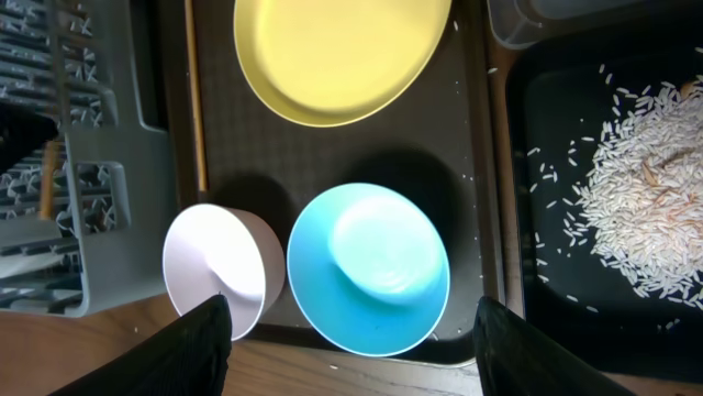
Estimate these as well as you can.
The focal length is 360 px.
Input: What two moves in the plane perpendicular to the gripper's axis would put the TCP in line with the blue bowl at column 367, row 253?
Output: To center the blue bowl at column 367, row 253 on the tool axis, the gripper moves 14 mm to the right and 87 mm down.
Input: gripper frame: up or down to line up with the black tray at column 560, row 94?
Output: To aim directly at the black tray at column 560, row 94, the end effector must shift, in its own frame, up.
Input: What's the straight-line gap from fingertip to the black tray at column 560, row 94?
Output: 216 mm away.
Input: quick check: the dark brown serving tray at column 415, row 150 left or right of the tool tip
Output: The answer is right.
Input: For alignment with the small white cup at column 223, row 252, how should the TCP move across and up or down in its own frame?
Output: Shift 124 mm to the left and 123 mm down.
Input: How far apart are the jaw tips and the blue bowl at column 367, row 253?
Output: Approximately 188 mm.
